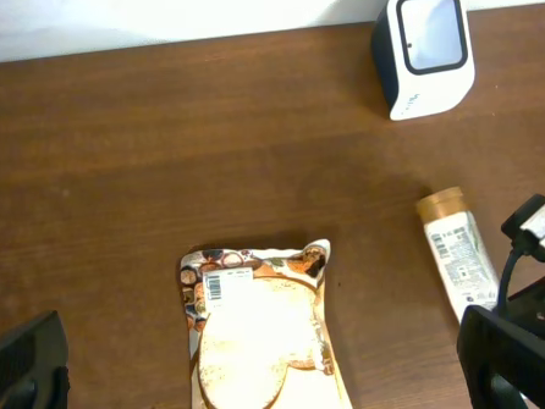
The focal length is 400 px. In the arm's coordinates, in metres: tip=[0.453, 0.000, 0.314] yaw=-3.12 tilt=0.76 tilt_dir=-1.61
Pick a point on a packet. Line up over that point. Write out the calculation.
Packet: at (259, 346)
Going straight down, the gripper lands at: (246, 317)
Gap right in the picture ~ 0.012 m
Gap up in the picture ~ -0.026 m
Picture right, in the arm's axes = (cos(yaw), sin(yaw)) = (cos(-3.12), sin(-3.12)) = (-1.000, -0.022)
Picture up, in the arm's axes = (-sin(yaw), cos(yaw)) = (0.022, -1.000)
Move = gap right * picture right + gap up * picture up = 0.012 * (-1.000, -0.022) + (-0.026) * (0.022, -1.000) = (-0.013, 0.026) m
Target = tip + move = (0.453, 0.000) + (-0.013, 0.026) = (0.440, 0.026) m
Length of the move = sqrt((-0.013)**2 + 0.026**2) = 0.029 m
Lined up to begin with (within 0.02 m)? 0.029 >= 0.02, so no
